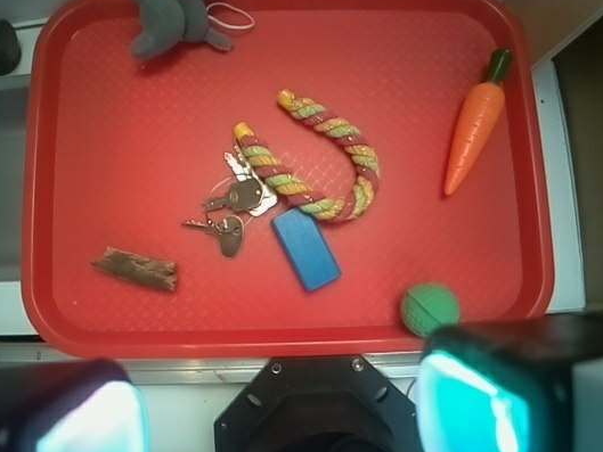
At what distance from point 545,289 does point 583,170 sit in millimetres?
113

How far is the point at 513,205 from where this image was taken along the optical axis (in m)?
0.315

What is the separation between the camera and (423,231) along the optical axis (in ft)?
1.001

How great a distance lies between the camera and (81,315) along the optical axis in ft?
0.900

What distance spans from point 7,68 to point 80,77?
2.98 inches

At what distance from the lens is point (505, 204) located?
31.4 centimetres

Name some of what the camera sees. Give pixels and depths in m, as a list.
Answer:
- keys (231, 205): 0.293 m

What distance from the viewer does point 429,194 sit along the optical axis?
310mm

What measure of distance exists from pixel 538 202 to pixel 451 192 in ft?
0.234

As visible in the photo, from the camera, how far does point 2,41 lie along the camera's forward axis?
29.2 cm

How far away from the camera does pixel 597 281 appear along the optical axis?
0.305m

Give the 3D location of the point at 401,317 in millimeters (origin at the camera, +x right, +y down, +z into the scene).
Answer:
(77, 69, 285)

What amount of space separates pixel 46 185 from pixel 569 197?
17.19 inches

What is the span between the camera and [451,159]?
1.006 feet

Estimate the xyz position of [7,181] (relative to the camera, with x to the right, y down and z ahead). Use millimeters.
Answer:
(-251, -39, 300)
